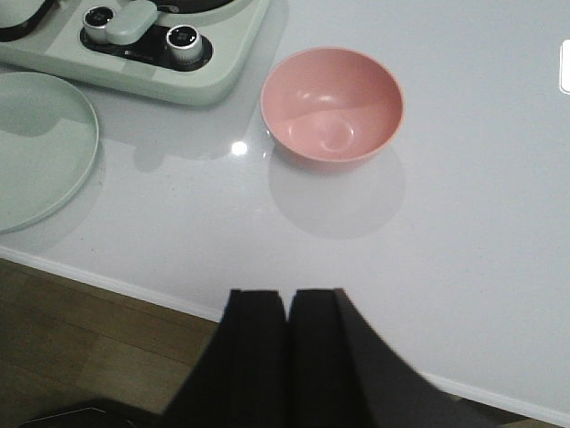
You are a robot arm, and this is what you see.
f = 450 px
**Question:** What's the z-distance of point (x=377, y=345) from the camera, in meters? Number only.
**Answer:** 0.087

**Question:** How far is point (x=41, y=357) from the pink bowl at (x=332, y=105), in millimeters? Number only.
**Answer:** 1009

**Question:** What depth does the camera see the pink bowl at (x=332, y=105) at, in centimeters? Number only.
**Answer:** 46.9

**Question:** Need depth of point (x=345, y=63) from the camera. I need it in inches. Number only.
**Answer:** 18.5

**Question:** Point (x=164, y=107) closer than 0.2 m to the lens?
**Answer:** no

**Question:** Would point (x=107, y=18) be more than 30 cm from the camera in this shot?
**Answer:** yes

